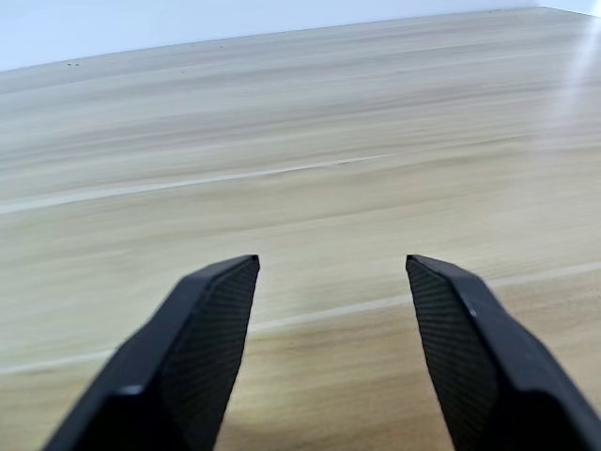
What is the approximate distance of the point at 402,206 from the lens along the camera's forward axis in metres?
0.178

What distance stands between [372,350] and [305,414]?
0.036 metres

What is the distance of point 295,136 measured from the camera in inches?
9.64

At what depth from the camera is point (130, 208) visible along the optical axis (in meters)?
0.195

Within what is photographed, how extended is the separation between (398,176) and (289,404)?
157 mm

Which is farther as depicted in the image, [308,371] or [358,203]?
[358,203]

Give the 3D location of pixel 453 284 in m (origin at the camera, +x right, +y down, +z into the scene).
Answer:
(0.035, 0.010, 0.069)

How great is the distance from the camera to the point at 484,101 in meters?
0.266

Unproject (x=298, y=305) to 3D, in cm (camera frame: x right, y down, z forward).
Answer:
(-0.5, 3.1, 13.5)

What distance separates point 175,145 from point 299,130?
0.110m

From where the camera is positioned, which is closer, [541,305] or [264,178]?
[541,305]

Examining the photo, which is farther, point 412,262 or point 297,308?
point 297,308

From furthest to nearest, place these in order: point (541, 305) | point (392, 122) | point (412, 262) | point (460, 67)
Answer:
point (460, 67), point (392, 122), point (541, 305), point (412, 262)

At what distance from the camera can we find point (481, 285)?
0.068 metres

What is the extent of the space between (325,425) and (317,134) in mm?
212

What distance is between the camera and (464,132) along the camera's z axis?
231mm

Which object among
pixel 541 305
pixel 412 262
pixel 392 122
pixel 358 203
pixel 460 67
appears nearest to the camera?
pixel 412 262

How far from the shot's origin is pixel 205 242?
16.8cm

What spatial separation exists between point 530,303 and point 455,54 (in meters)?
0.362

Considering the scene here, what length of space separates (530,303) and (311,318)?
9.9cm

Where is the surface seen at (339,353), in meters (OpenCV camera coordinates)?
(0.013, 0.047, 0.119)

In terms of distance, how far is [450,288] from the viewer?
6.9 cm

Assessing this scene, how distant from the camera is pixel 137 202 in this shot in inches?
7.82
